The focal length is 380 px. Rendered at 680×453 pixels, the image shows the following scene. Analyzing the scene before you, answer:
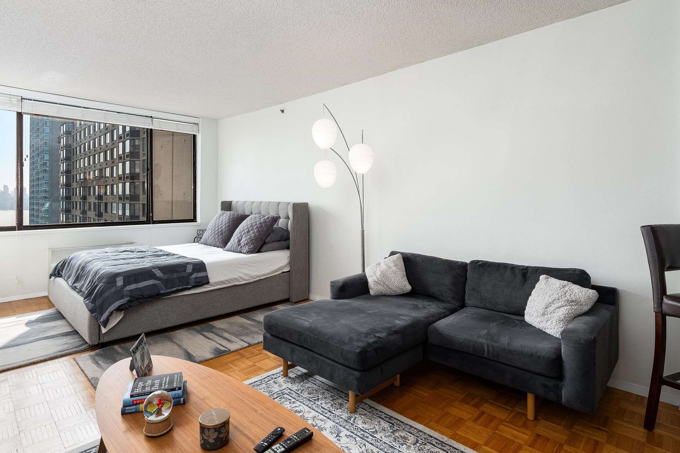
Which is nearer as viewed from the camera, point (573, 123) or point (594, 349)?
point (594, 349)

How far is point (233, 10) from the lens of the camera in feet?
8.33

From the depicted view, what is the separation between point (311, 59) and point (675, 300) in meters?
3.10

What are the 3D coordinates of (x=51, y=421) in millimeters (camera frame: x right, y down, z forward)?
(-1647, 1098, 2269)

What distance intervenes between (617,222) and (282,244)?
324cm

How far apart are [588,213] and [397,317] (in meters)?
1.53

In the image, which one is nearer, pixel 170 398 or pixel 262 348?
pixel 170 398

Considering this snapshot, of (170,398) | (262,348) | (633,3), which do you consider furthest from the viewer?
(262,348)

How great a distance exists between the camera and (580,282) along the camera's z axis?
262 cm

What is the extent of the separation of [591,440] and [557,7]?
2654 mm

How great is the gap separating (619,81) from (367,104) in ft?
7.22

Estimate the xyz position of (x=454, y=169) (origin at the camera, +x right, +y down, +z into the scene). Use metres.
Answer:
(1.01, -0.52, 3.35)

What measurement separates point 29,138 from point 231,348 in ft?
12.9

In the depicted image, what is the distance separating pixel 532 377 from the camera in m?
2.22

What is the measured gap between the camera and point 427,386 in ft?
8.95

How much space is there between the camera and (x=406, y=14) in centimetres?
260

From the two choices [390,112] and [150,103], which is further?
[150,103]

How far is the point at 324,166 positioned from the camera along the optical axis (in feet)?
12.1

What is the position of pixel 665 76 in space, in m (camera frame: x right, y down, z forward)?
(2.04, -0.95, 2.35)

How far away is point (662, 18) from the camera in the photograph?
233 centimetres

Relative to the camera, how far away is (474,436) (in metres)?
2.16

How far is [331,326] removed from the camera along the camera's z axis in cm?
251

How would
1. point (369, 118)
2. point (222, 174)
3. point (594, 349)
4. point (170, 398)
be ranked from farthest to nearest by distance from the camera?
point (222, 174)
point (369, 118)
point (594, 349)
point (170, 398)
